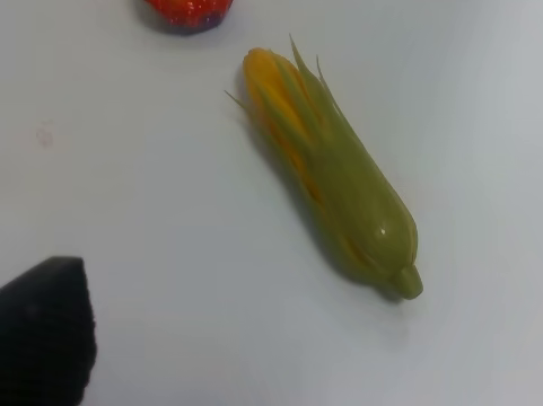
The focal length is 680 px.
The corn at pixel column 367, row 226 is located 243 mm from the end effector's fingertips.
